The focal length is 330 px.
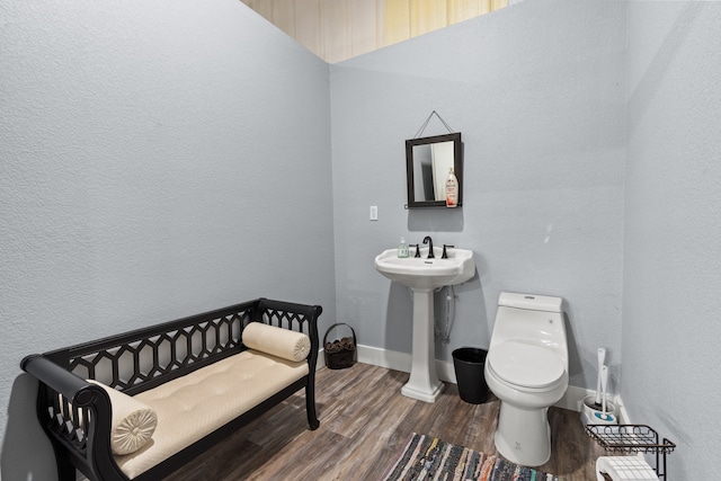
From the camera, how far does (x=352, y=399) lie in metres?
2.21

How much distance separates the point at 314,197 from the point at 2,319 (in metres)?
1.83

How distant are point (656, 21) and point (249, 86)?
2033 mm

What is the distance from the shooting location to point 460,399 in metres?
2.18

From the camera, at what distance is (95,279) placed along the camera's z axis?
4.58 ft

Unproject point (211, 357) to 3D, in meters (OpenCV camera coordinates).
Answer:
(-0.83, 0.65, 1.84)

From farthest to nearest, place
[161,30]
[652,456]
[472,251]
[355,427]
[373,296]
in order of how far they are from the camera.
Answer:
1. [373,296]
2. [472,251]
3. [355,427]
4. [161,30]
5. [652,456]

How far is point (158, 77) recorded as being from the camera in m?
1.61

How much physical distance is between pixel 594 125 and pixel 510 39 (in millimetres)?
741

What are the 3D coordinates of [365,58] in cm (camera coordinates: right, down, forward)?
(4, -143, 258)

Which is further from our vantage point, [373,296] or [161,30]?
[373,296]

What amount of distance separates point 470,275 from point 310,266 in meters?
1.20

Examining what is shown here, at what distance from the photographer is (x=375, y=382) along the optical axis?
2439 millimetres

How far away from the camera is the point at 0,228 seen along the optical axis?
3.79ft

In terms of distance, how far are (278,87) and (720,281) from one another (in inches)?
93.5

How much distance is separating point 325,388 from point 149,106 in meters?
2.03

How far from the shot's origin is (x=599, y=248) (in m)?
1.90

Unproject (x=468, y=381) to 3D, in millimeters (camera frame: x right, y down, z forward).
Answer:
(694, 909, 2119)

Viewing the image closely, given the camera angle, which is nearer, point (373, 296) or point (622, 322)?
point (622, 322)

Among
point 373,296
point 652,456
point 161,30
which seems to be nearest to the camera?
point 652,456

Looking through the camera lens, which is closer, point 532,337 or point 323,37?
point 532,337

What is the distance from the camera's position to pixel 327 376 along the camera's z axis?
2.54 metres

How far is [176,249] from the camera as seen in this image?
170 cm
